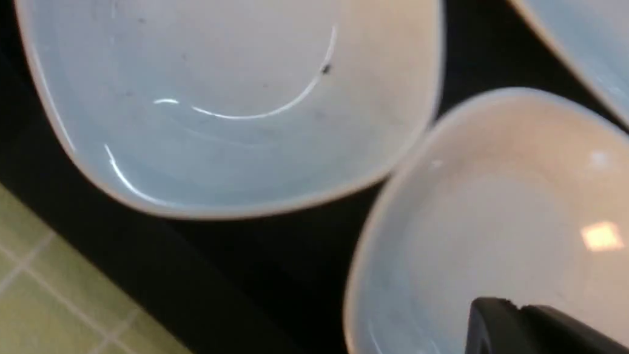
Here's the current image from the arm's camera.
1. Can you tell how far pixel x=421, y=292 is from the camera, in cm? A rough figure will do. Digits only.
22
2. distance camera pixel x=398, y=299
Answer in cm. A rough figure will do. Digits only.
21
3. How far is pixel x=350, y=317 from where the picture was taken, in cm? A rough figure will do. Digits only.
19
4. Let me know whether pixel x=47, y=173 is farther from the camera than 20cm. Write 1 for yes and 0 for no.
0
